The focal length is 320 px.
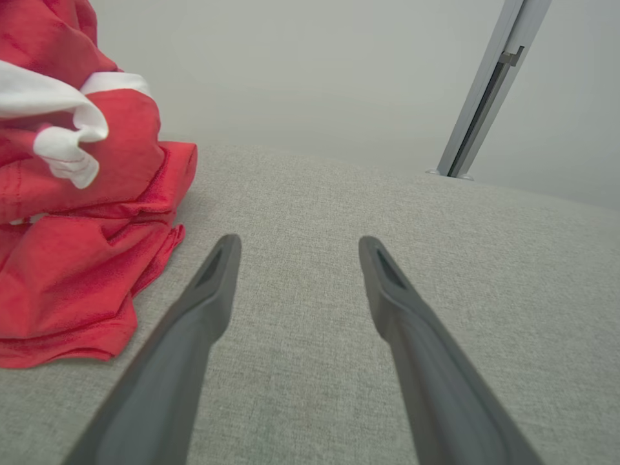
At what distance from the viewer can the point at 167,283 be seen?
0.212 metres

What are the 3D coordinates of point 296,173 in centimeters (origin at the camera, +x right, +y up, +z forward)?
(-1.6, 6.6, 35.3)

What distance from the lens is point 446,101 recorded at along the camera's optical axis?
61.3 centimetres

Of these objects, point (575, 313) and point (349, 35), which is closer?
point (575, 313)

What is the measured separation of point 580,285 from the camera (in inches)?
10.01

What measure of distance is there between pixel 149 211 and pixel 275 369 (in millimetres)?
124

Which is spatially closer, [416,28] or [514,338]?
[514,338]

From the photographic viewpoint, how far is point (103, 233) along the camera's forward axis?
0.580ft

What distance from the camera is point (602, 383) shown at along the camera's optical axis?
18.9 cm

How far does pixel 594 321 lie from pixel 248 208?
0.284 meters

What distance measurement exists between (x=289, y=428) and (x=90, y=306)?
0.122m

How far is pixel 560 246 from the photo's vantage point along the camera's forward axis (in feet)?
0.968

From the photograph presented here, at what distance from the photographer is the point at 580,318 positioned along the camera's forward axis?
22.7 cm

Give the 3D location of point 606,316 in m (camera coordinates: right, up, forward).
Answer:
(0.222, -0.064, 0.231)

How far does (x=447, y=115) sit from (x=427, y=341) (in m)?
0.666

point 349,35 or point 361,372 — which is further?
point 349,35

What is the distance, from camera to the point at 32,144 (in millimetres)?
137

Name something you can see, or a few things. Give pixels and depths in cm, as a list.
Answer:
- garment (52, 201): 15.3 cm
